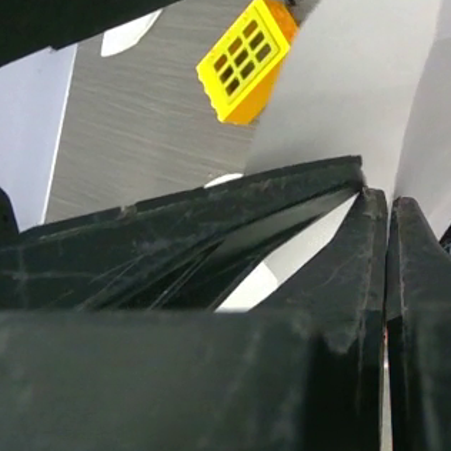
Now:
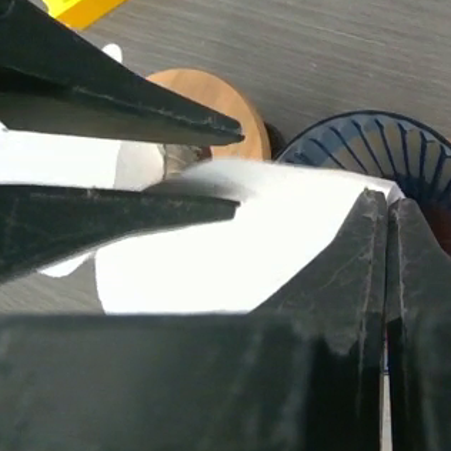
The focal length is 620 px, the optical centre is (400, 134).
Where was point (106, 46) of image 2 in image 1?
[268, 139]
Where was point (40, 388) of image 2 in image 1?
on the gripper
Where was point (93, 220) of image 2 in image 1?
moved
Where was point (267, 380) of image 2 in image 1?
on the gripper
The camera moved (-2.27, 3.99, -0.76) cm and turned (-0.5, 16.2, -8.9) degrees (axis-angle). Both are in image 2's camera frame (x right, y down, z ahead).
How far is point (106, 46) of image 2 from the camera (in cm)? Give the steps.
Same point in image 1: (268, 139)
Lens distortion: small
Without the rotation = (268, 139) rotated by (0.5, -16.2, 8.9) degrees = (69, 96)
Parallax in y = 96 - 46 = 50 px
Pixels from centre = 96 - 134 = -38 px
Depth = (focal length × move down - pixels from centre × move ahead) / parallax = (620 × 3.99 - (-38) × (-0.76)) / 50 = (2473.8 - 28.88) / 50 = 2444.92 / 50 = 48.9 cm
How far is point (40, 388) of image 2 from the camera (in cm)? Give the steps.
Same point in image 1: it moves with the camera, so can't triangulate
Depth by eye ≈ 3.2 cm
